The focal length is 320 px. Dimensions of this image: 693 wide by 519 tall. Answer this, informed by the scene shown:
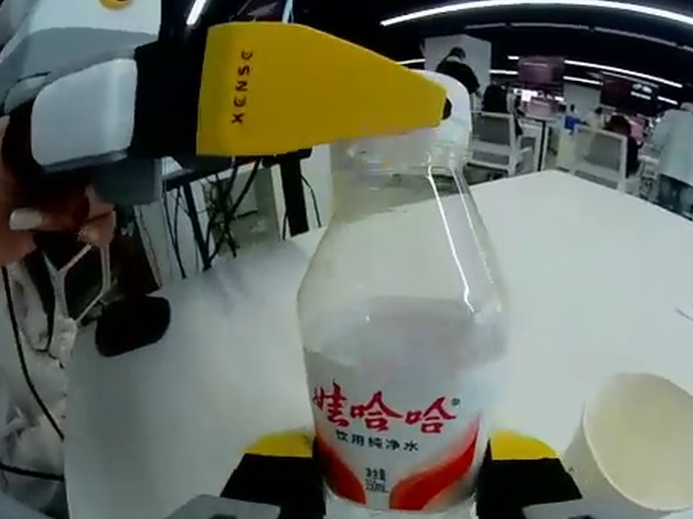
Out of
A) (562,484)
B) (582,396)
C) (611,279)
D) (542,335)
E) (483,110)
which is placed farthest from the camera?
(483,110)

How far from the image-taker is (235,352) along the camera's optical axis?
0.819 ft

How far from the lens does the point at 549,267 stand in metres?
0.321

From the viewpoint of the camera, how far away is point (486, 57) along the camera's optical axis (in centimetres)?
472.0

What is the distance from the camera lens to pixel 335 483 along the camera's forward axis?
0.253 ft

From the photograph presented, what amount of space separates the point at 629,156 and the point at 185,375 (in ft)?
8.794

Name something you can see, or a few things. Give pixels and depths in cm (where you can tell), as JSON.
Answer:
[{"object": "white cap", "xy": [457, 89]}, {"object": "empty paper cup", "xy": [651, 439], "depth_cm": 7.6}, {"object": "white table", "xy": [597, 253], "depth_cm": 34.3}, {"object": "clear water bottle", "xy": [399, 329]}]

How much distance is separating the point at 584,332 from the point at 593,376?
2.17 inches

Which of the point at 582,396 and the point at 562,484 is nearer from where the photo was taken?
the point at 562,484

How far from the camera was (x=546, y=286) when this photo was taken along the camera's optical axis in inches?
11.35

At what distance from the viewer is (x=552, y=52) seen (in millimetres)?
3757

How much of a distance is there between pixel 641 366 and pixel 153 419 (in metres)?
0.393

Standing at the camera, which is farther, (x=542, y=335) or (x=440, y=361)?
(x=542, y=335)

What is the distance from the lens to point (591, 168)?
1864 millimetres

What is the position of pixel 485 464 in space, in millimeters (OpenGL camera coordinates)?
(39, -61, -75)

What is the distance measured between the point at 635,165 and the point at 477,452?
2.794 metres

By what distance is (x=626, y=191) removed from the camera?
1.690 metres

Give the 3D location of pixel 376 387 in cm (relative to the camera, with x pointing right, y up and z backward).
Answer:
(0.6, -2.8, -6.6)
